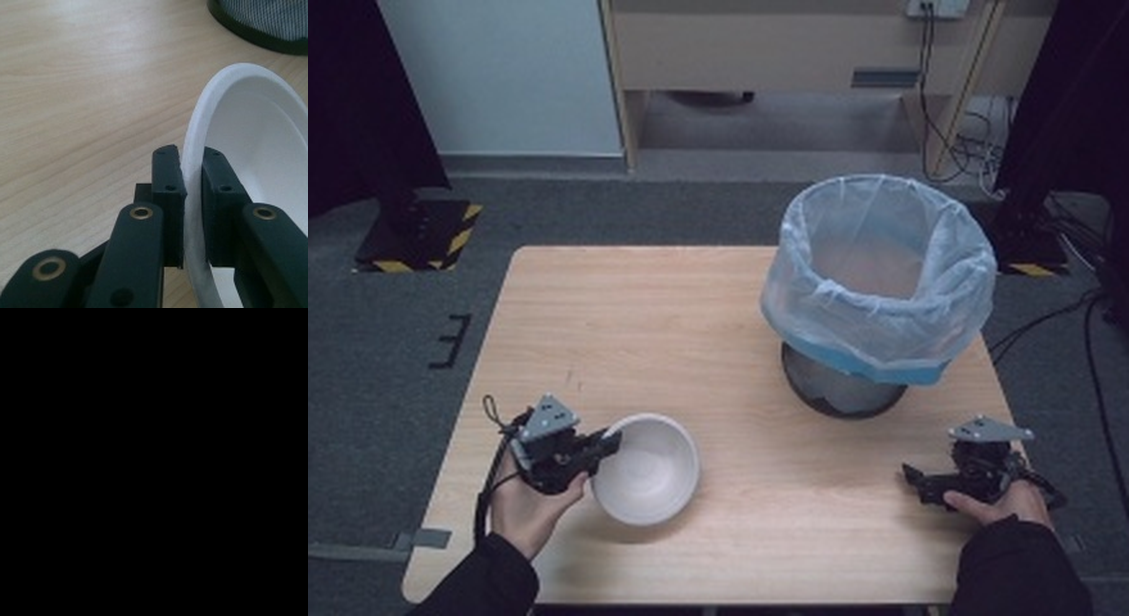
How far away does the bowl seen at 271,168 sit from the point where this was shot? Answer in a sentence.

The camera is separated from the bowl seen at 271,168 by 18.9 centimeters.

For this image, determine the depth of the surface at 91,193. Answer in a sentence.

The distance between the camera and the surface at 91,193 comes out to 19.3 centimeters.

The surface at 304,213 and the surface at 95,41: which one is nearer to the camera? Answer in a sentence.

From the camera's viewpoint, the closer of the surface at 304,213 and the surface at 95,41 is the surface at 304,213.

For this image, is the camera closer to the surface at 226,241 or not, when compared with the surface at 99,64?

yes

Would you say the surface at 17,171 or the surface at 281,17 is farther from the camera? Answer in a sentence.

Ranking the surface at 17,171 and the surface at 281,17 by depth, the farther comes out as the surface at 281,17.

